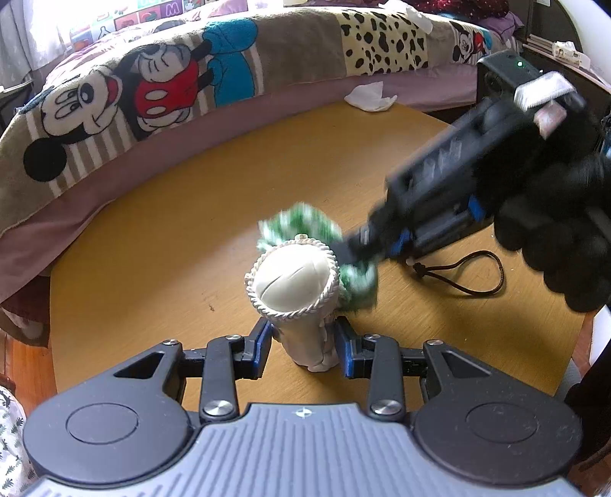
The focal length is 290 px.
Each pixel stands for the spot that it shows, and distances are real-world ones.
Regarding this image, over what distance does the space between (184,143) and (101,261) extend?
0.203 metres

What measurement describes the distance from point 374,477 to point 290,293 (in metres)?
0.081

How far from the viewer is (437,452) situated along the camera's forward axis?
45mm

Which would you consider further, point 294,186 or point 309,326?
point 294,186

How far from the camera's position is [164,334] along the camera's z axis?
20.3 cm

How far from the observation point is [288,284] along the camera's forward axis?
0.381 feet

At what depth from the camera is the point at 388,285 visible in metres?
0.216

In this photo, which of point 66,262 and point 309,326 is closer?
point 309,326

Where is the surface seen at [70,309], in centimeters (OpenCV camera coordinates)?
(-24.5, 5.6, 22.3)

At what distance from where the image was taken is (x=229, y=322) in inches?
8.17

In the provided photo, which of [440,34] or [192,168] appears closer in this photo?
[192,168]

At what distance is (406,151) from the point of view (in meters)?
0.349

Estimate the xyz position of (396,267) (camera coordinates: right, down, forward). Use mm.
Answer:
(77, 10, 227)

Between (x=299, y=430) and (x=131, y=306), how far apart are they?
22.7 centimetres

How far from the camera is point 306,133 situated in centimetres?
40.0

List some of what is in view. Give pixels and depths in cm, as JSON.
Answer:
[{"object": "white container", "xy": [296, 283], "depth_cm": 11.6}]

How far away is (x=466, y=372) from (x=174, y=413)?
0.086 metres

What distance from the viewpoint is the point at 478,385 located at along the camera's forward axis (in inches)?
2.47
